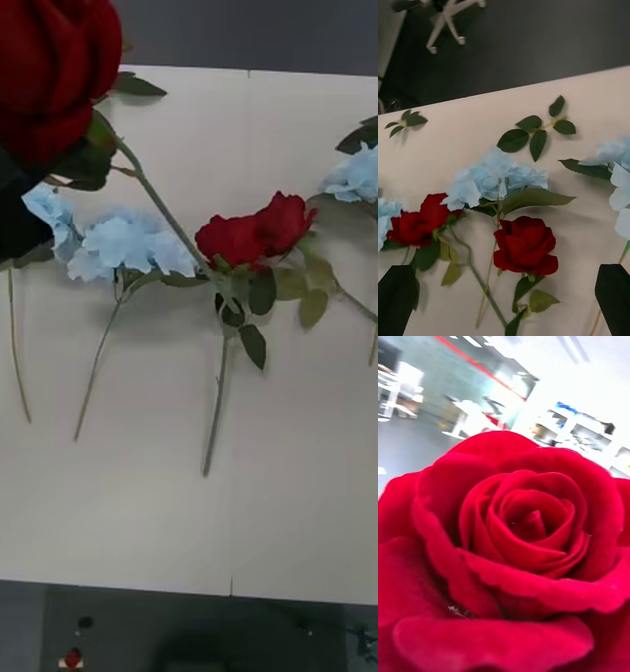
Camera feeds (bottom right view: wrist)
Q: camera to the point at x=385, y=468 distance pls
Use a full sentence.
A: As far as I can tell, the point at x=385, y=468 is 2.55 m from the camera.
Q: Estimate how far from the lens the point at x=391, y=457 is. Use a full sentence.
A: Seen from the camera, the point at x=391, y=457 lies at a depth of 2.83 m.
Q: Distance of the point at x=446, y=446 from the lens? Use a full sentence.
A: Along the camera's viewing axis, the point at x=446, y=446 is 4.38 m out.
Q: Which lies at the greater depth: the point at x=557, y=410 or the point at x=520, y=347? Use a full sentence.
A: From the camera's viewpoint, the farther of the point at x=557, y=410 and the point at x=520, y=347 is the point at x=557, y=410.
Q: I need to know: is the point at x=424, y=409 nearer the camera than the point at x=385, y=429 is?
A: No
